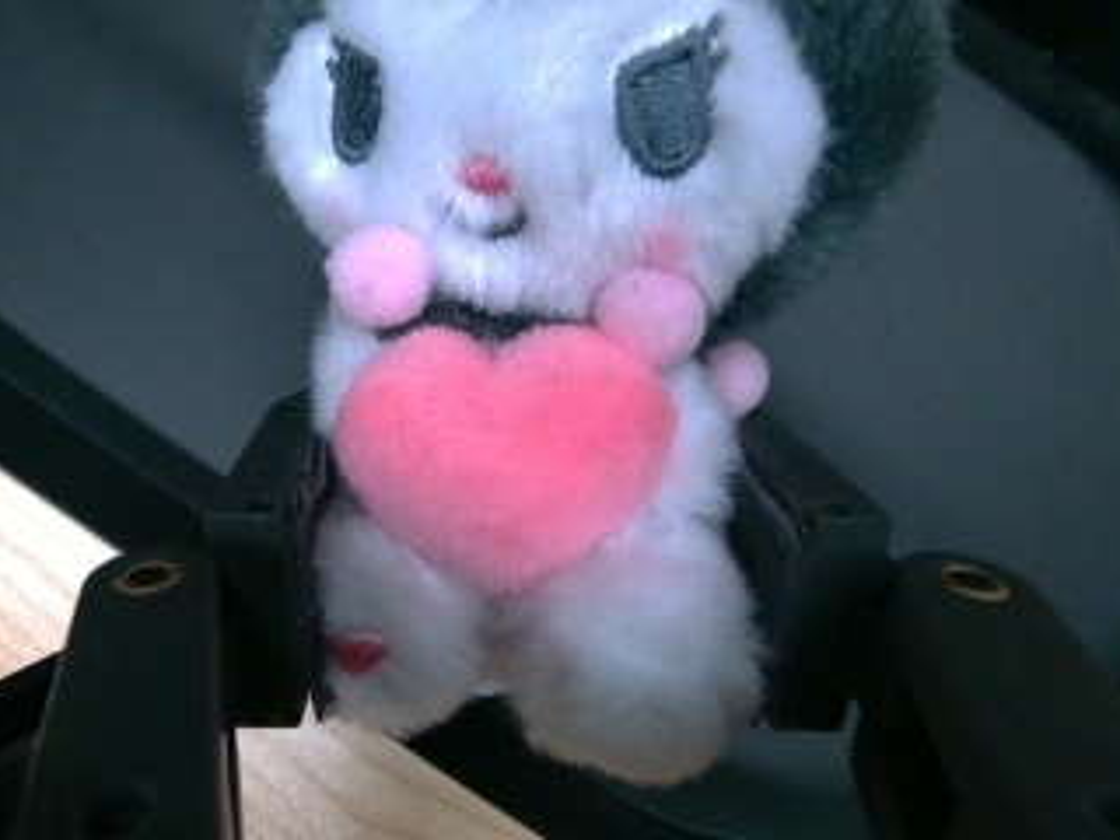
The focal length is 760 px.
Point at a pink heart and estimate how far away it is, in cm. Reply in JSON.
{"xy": [505, 442], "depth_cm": 6.3}
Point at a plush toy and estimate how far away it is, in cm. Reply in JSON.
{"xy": [572, 166], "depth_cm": 5.9}
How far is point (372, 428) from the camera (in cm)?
6.5
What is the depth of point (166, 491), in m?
0.140
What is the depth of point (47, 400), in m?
0.141
